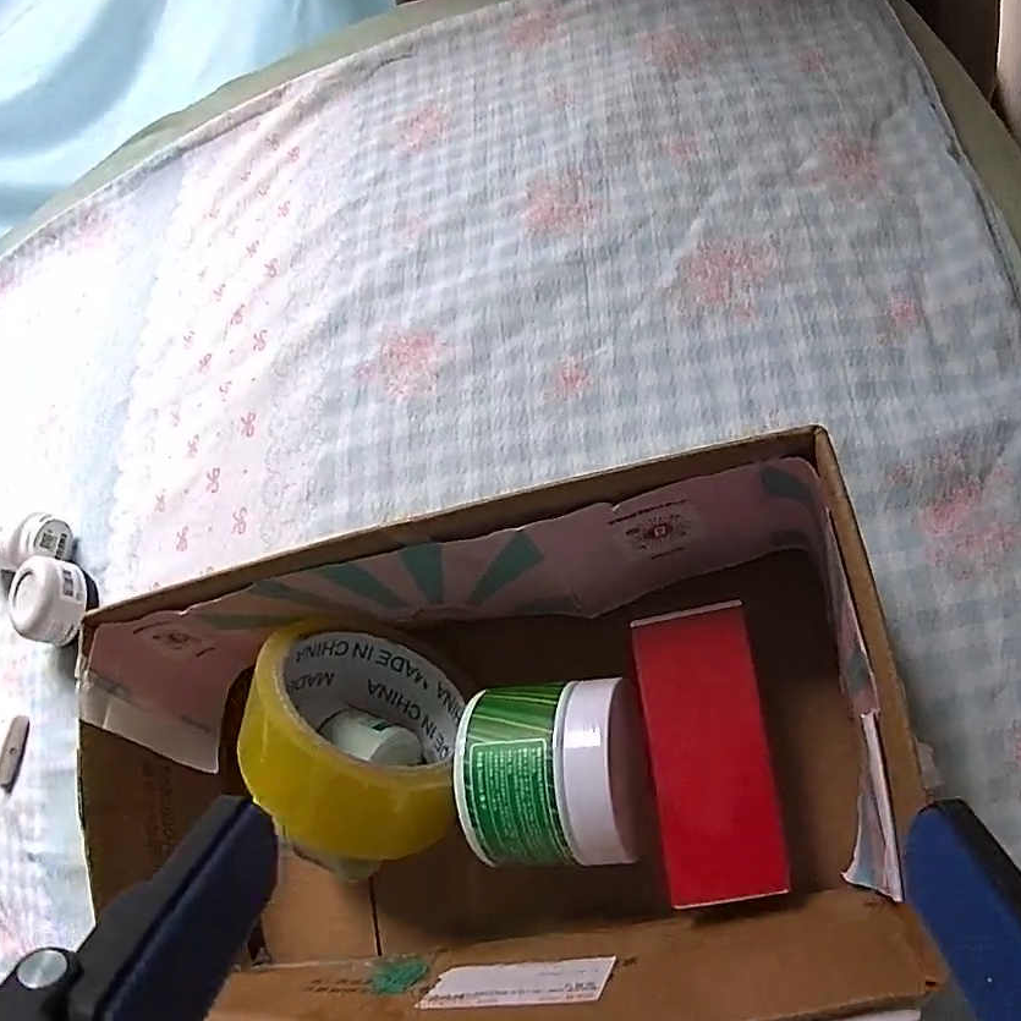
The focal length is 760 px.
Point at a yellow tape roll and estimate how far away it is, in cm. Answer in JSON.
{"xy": [328, 788], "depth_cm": 24.6}
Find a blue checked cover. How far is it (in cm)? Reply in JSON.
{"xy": [585, 188], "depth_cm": 39.1}
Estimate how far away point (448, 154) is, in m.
0.432
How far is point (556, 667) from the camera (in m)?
0.328
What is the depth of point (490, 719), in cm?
26.7
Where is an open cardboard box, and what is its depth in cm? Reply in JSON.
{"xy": [707, 995], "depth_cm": 20.4}
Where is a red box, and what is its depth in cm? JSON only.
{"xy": [707, 757], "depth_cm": 26.4}
